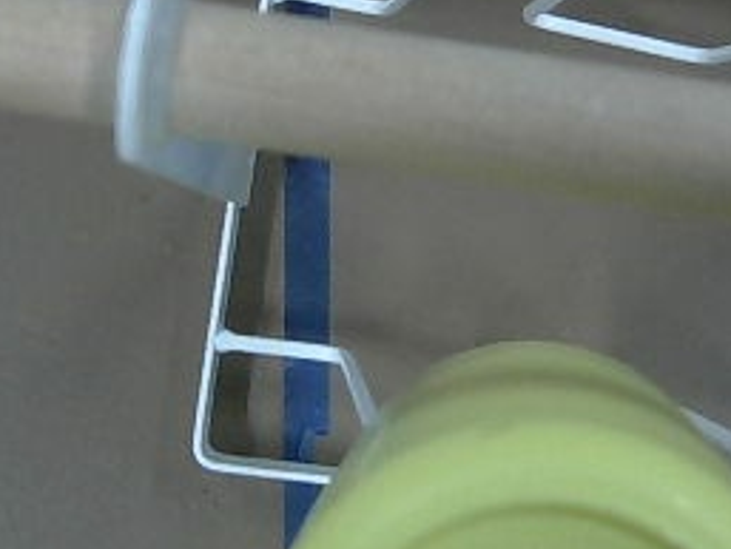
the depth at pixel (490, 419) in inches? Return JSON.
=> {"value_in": 5.2}
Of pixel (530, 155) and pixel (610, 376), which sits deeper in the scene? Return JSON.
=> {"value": "pixel (610, 376)"}
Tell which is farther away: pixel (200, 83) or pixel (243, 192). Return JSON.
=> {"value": "pixel (243, 192)"}
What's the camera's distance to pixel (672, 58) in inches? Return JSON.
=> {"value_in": 11.7}
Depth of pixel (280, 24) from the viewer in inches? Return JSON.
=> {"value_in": 5.0}
